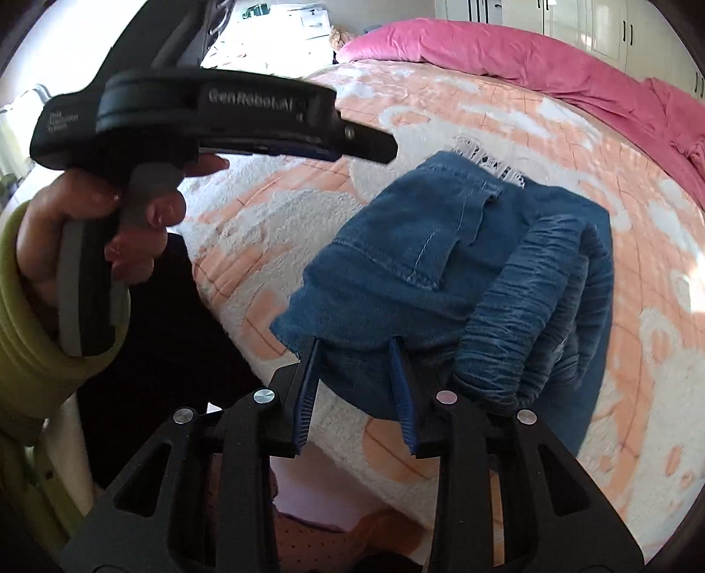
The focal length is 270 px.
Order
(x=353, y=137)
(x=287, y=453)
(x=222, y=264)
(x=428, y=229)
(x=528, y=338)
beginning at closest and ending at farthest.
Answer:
(x=287, y=453)
(x=528, y=338)
(x=353, y=137)
(x=428, y=229)
(x=222, y=264)

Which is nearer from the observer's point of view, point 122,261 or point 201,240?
point 122,261

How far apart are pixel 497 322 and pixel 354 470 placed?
0.12 metres

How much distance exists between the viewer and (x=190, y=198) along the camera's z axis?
0.999ft

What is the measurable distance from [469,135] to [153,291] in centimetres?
41.3

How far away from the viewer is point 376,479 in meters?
0.13

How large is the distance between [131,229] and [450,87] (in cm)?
60.9

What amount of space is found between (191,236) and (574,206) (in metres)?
0.38

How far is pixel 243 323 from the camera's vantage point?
0.20 metres

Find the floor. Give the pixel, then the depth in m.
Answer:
[334,485], 0.459 m

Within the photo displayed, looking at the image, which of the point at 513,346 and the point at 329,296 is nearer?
the point at 513,346

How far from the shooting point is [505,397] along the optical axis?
0.264ft

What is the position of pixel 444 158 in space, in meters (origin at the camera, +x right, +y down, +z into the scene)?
(0.069, -0.092, 0.179)

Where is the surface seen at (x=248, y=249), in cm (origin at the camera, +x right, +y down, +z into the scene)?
(-9.2, -2.9, 22.9)

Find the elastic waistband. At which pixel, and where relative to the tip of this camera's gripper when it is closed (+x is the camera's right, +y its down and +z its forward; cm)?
[528, 300], offset (6.7, -2.9, -4.0)

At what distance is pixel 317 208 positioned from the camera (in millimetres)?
236

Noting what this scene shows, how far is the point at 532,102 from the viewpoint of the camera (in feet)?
1.21

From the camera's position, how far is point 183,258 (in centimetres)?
25.2

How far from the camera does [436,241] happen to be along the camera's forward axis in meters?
0.13
